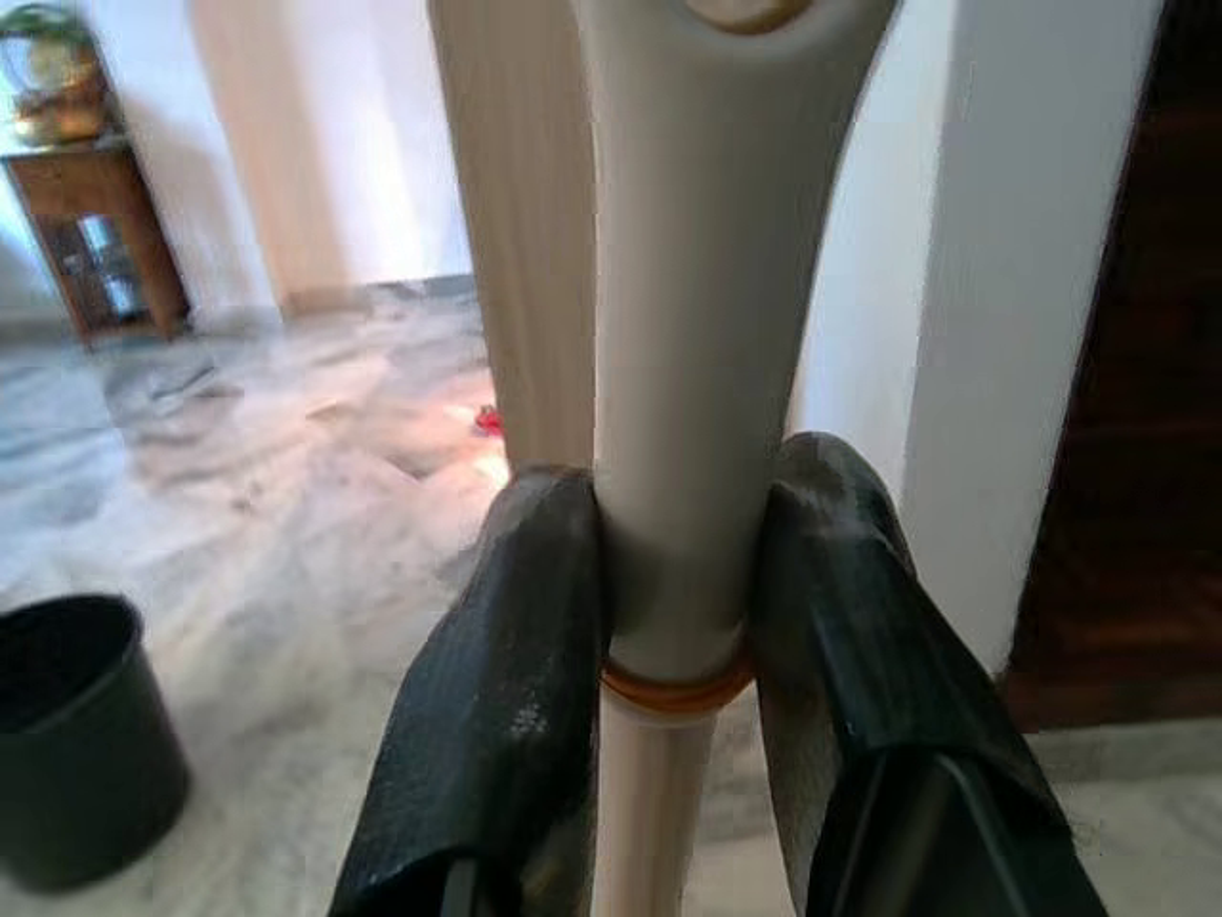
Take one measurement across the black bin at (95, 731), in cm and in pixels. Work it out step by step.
Actual size ≈ 32.4 cm
Endpoints: (95, 595), (95, 881)
Size in the image = 881 - 595 = 286 px
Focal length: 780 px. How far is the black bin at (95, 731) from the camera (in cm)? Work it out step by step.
Depth = focal length × actual size / size in the image = 780 × 32.4 / 286 = 88.4 cm
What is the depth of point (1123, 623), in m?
0.894
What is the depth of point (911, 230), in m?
0.637
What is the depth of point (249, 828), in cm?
93.9
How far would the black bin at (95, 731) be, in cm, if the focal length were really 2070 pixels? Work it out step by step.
Depth = focal length × actual size / size in the image = 2070 × 32.4 / 286 = 234.5 cm
